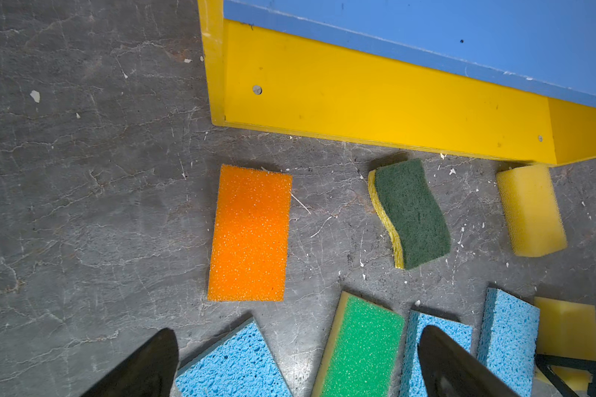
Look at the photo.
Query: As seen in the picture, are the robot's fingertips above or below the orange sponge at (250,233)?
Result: below
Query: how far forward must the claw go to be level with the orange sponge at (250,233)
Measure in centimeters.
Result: 13.2
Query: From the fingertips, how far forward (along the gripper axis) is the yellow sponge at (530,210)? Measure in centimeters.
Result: 22.6
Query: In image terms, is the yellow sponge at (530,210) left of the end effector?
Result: no
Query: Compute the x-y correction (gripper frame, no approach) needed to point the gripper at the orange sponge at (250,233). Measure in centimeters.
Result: left: 4.5 and down: 3.9
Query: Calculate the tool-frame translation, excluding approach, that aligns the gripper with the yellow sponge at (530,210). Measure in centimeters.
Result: right: 30.6 and down: 6.8
